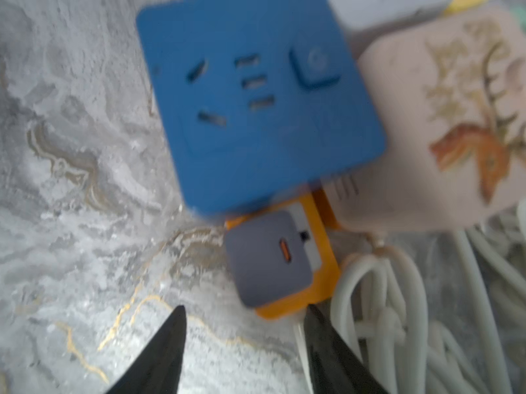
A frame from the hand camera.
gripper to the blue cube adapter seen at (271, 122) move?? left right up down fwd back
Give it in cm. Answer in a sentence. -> That's 0.6 cm to the right, 7.7 cm up and 0.3 cm forward.
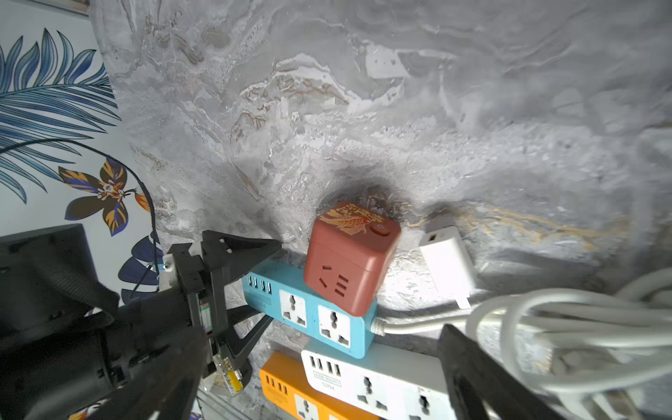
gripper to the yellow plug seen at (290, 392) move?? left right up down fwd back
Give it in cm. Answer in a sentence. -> That's 4.6 cm to the left, 23.4 cm down and 10.2 cm forward.
